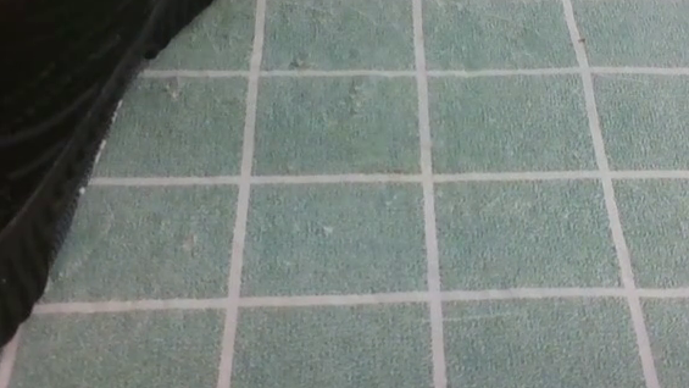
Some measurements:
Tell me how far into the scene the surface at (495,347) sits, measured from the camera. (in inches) 29.3 in.
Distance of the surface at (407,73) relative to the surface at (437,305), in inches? 9.6 in.
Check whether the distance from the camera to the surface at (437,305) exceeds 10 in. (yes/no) Yes.
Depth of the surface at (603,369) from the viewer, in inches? 28.8 in.
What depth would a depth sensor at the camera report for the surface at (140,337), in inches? 29.9 in.
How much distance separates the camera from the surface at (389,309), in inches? 30.3 in.
